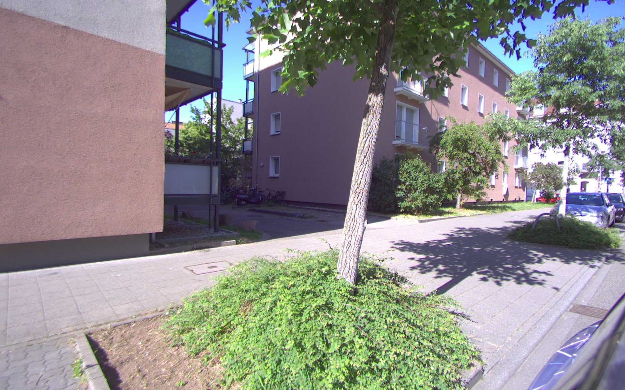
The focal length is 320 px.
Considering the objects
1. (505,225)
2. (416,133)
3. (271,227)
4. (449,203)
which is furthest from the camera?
(449,203)

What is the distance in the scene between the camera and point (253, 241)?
7910 millimetres

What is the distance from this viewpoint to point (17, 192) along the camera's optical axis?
477 centimetres

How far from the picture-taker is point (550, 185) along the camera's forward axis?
30363 mm

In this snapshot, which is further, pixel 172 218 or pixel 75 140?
pixel 172 218

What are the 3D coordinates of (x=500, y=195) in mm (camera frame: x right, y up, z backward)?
(17451, -355, -29314)

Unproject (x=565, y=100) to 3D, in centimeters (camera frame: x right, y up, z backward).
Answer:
(822, 277, -1031)

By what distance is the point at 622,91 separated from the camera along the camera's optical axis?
896 centimetres

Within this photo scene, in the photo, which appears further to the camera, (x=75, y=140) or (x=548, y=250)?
(x=548, y=250)

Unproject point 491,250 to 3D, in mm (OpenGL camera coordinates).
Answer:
(4456, -1377, -7853)

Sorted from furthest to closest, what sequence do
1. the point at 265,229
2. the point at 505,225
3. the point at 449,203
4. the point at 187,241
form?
1. the point at 449,203
2. the point at 505,225
3. the point at 265,229
4. the point at 187,241

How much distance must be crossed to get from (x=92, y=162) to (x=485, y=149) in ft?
56.0

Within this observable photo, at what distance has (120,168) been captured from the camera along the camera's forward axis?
5.67 metres

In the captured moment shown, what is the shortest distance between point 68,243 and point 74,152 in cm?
146

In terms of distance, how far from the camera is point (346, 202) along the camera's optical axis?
16.8m

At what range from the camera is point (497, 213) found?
17.9m

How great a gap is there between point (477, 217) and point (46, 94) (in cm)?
1582

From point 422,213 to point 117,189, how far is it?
43.8 feet

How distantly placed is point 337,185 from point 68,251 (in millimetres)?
13268

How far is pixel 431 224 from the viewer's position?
12.6 meters

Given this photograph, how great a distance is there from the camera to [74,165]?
5.24 metres

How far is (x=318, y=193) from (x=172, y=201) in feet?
38.0

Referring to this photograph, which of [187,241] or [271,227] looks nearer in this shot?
[187,241]
